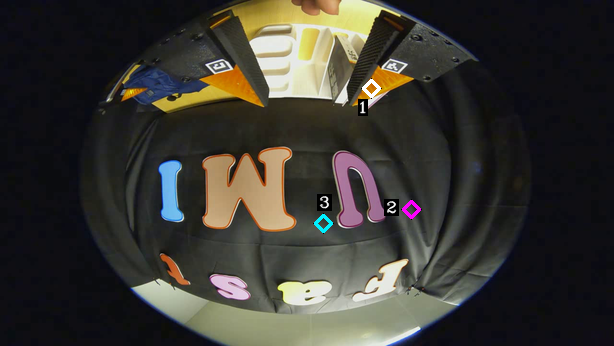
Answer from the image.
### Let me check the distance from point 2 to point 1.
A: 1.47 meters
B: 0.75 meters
B

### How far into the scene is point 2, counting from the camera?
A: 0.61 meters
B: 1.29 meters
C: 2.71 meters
A

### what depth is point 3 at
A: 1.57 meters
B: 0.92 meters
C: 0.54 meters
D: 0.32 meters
C

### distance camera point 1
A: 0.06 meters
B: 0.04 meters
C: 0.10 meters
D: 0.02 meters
C

